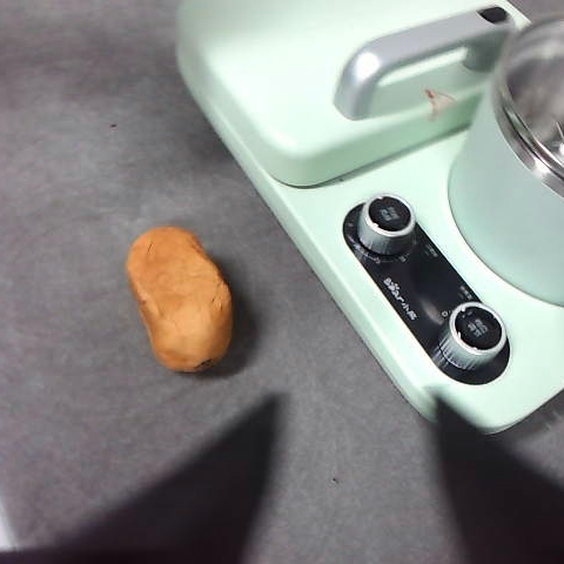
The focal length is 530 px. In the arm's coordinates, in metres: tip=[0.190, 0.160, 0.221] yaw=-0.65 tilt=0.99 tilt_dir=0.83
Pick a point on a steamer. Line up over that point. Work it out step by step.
Steamer: pixel (545, 222)
Spot straight below the gripper: (297, 549)
Error right in the picture ≈ 0.114 m
Error up in the picture ≈ 0.144 m
Picture right, in the arm's axes = (cos(yaw), sin(yaw)) = (cos(-0.65), sin(-0.65)) = (0.796, -0.605)
Picture up, in the arm's axes = (-sin(yaw), cos(yaw)) = (0.605, 0.796)
Move = error right × picture right + error up × picture up = 0.114 × (0.796, -0.605) + 0.144 × (0.605, 0.796) = (0.178, 0.046) m
Goal = tip + move = (0.190, 0.160) + (0.178, 0.046) = (0.368, 0.206) m
Length of the move = √(0.178² + 0.046²) = 0.184 m
Already lined up (within 0.02 m)? 0.184 ≥ 0.02, so no
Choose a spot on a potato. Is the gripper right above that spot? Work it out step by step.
Potato: pixel (181, 297)
Spot straight below the gripper: (297, 549)
Error right in the picture ≈ -0.078 m
Error up in the picture ≈ 0.117 m
Picture right, in the arm's axes = (cos(yaw), sin(yaw)) = (cos(-0.65), sin(-0.65)) = (0.796, -0.605)
Picture up, in the arm's axes = (-sin(yaw), cos(yaw)) = (0.605, 0.796)
Move = error right × picture right + error up × picture up = -0.078 × (0.796, -0.605) + 0.117 × (0.605, 0.796) = (0.009, 0.140) m
Goal = tip + move = (0.190, 0.160) + (0.009, 0.140) = (0.199, 0.300) m
Length of the move = √(0.009² + 0.140²) = 0.140 m
Lined up (within 0.02 m)? 0.140 ≥ 0.02, so no
